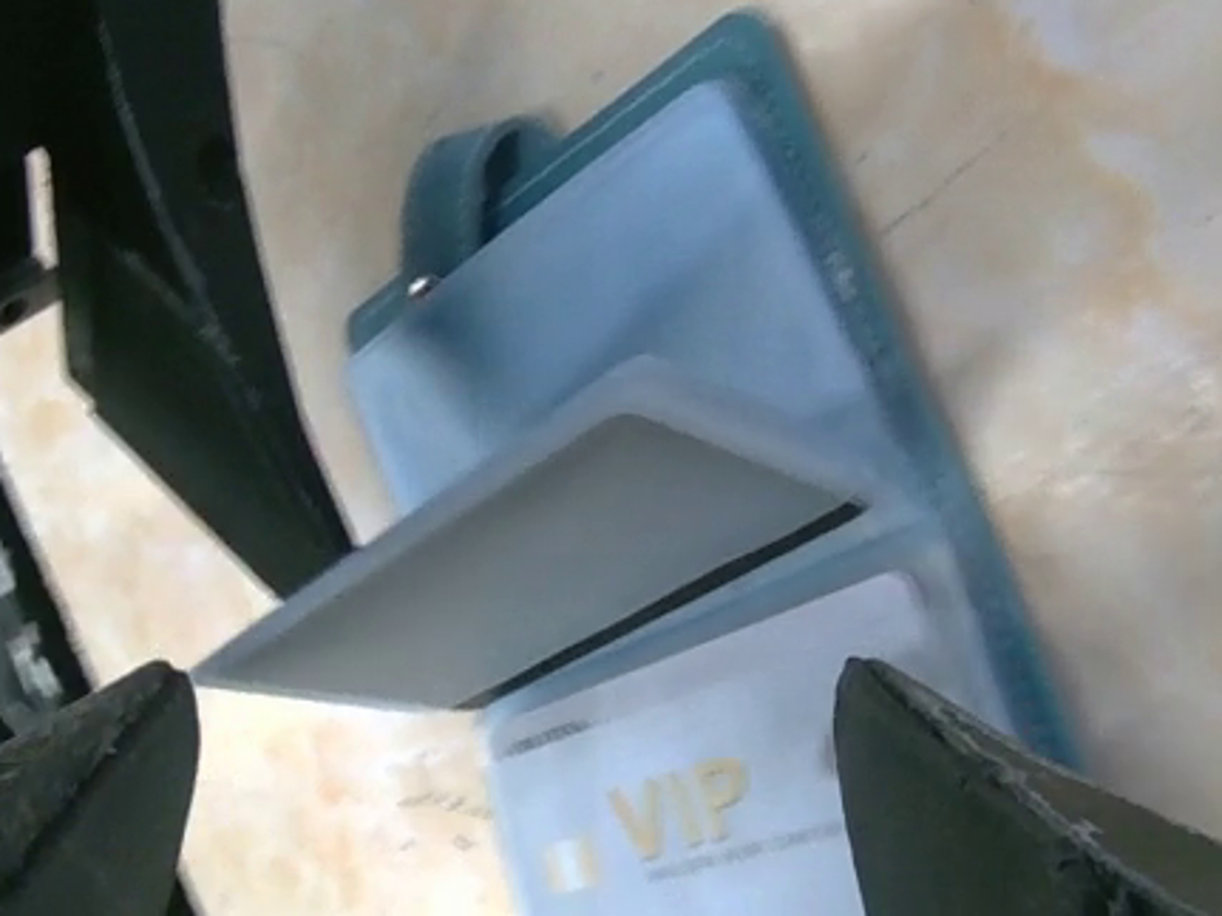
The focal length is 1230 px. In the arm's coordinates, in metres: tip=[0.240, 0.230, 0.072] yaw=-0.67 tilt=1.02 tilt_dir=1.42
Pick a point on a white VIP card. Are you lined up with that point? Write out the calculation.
White VIP card: pixel (659, 775)
Spot straight below the gripper: (720, 641)
Error right in the image: about -0.011 m
Error up in the image: about -0.021 m
Image right, in the arm's axes = (cos(yaw), sin(yaw)) = (cos(-0.67), sin(-0.67)) = (0.784, -0.621)
Image up, in the arm's axes = (-sin(yaw), cos(yaw)) = (0.621, 0.784)
Move = error right * image right + error up * image up = -0.011 * (0.784, -0.621) + (-0.021) * (0.621, 0.784) = (-0.022, -0.010) m
Goal = tip + move = (0.240, 0.230) + (-0.022, -0.010) = (0.218, 0.220) m
Length of the move = sqrt((-0.022)^2 + (-0.010)^2) = 0.024 m
Lined up (within 0.02 m)? 0.024 >= 0.02, so no
